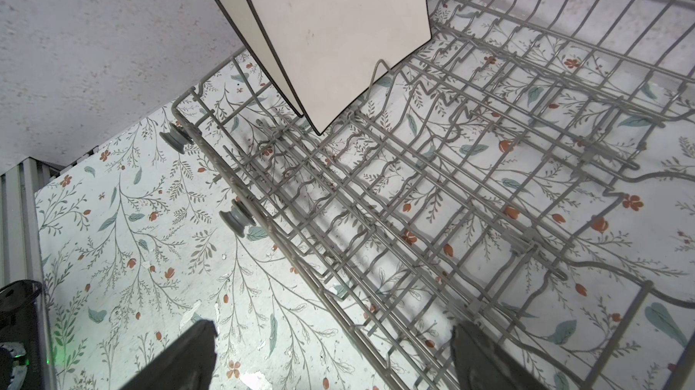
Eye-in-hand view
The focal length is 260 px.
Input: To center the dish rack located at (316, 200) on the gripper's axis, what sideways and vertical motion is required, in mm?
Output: 18 to the left, 54 down
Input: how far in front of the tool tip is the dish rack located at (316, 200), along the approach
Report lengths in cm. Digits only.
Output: 19.3
